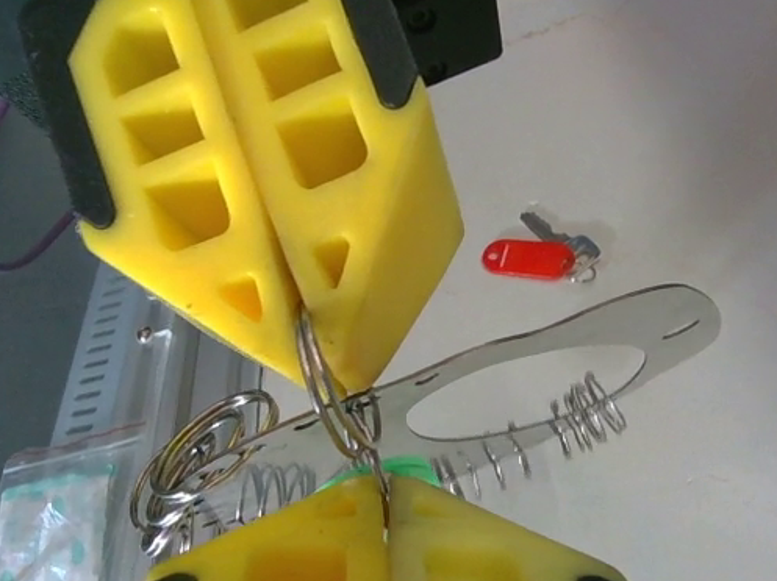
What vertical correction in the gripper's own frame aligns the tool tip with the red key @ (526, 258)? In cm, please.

Down 5.8 centimeters.

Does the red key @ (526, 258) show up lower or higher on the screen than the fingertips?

Higher.

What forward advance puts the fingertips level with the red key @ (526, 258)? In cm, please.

Approximately 22.7 centimeters.

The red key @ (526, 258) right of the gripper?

Yes.

